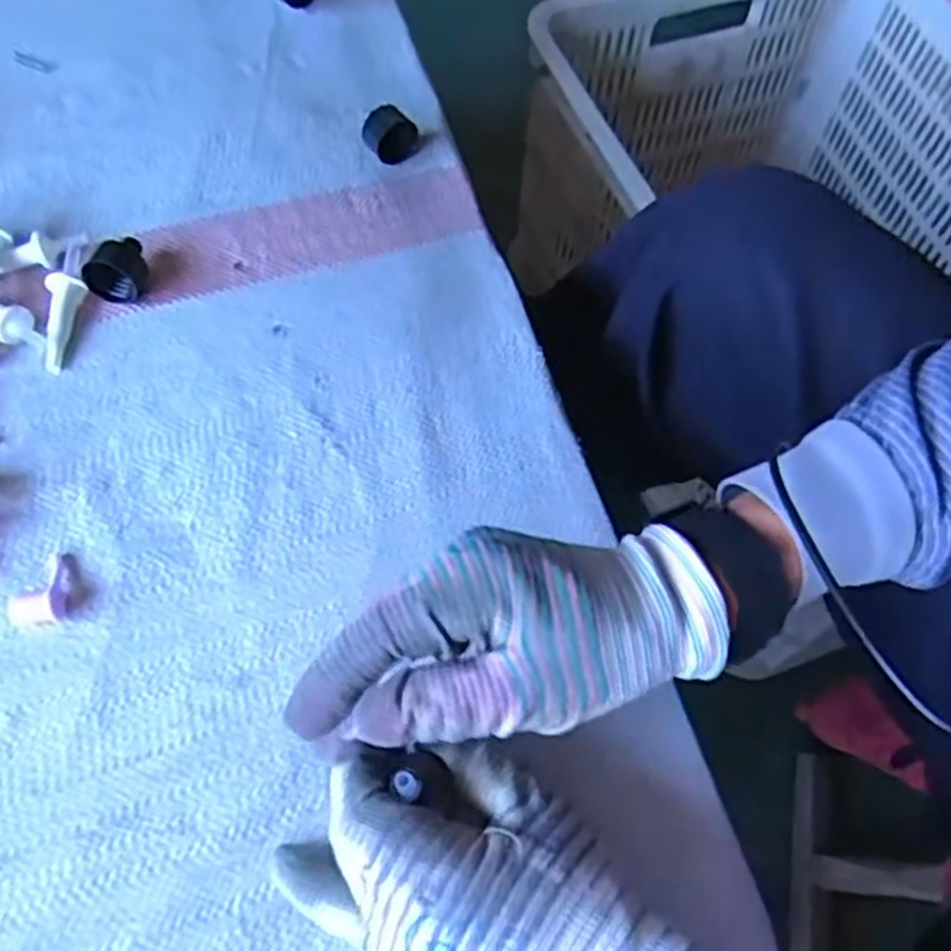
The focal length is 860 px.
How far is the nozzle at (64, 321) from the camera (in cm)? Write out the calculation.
Opposite edges: (77, 277), (45, 369)
Actual size ~ 5.5 cm
Size in the image = sqrt((77 - 45)**2 + (369 - 277)**2) = 97 px
Distance from the camera = focal length * actual size / size in the image = 860 * 5.5 / 97 = 48.8 cm
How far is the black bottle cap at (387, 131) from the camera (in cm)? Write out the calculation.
Opposite edges: (369, 113), (410, 157)
Actual size ~ 3.9 cm
Size in the image = sqrt((410 - 369)**2 + (157 - 113)**2) = 60 px
Distance from the camera = focal length * actual size / size in the image = 860 * 3.9 / 60 = 55.9 cm
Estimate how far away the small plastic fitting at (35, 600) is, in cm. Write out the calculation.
Opposite edges: (9, 621), (69, 562)
Actual size ~ 4.0 cm
Size in the image = sqrt((69 - 9)**2 + (621 - 562)**2) = 84 px
Distance from the camera = focal length * actual size / size in the image = 860 * 4.0 / 84 = 41.0 cm
